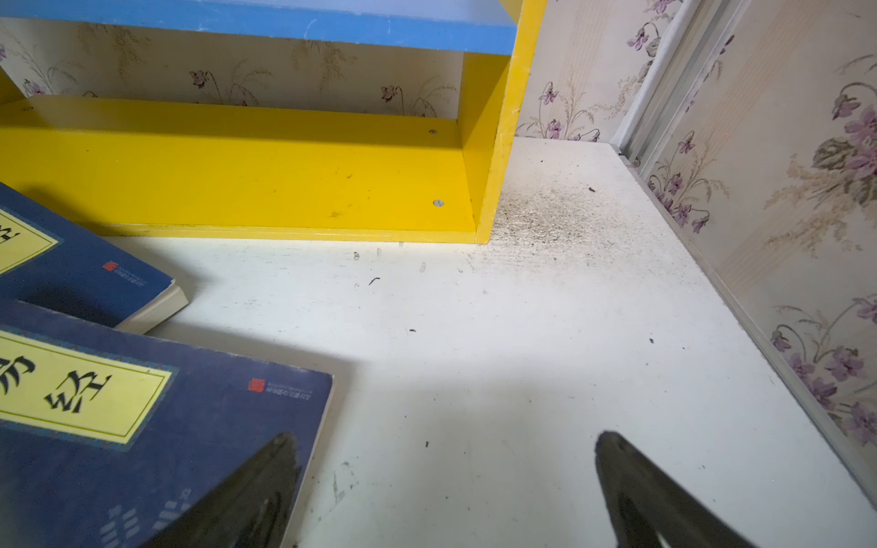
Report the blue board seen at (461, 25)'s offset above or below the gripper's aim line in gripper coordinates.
Up by 0.122 m.
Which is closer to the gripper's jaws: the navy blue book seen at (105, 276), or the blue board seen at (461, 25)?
The blue board.
